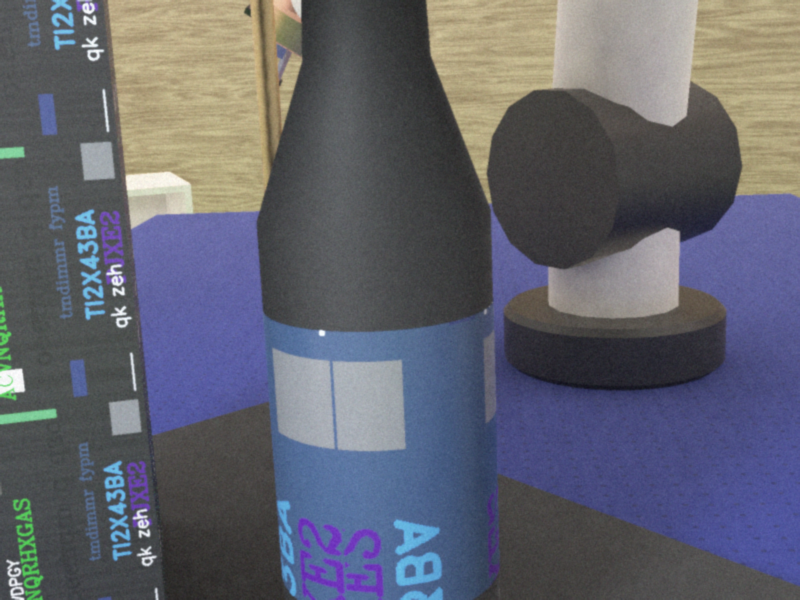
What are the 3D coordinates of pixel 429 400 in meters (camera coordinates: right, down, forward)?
(0.007, 0.024, 0.257)

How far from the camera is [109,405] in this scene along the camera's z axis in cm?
24.5

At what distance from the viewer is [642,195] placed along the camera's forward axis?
0.56m

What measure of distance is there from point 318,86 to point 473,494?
0.355ft

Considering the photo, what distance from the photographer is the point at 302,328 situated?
0.842 feet

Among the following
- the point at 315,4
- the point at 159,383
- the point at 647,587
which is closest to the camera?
the point at 315,4

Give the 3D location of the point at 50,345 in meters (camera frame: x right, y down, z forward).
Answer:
(-0.078, 0.010, 0.239)

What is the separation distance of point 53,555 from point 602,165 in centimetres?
38.2

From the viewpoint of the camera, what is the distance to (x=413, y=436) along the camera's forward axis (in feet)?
0.85

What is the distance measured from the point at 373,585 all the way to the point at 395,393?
0.165 ft

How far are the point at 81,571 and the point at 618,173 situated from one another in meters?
0.37

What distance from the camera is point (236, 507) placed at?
0.43 m

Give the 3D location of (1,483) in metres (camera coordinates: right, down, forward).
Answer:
(-0.090, 0.042, 0.243)

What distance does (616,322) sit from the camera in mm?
593

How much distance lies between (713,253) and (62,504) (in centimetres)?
78.0

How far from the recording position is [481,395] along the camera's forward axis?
269 mm

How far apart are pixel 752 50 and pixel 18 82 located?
2.81m

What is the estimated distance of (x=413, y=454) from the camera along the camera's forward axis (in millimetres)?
259

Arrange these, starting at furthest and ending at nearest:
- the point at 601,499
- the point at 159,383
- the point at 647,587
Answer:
the point at 159,383
the point at 601,499
the point at 647,587

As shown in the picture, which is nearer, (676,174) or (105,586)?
(105,586)

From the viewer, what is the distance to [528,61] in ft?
9.93

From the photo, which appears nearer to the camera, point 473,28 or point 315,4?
point 315,4
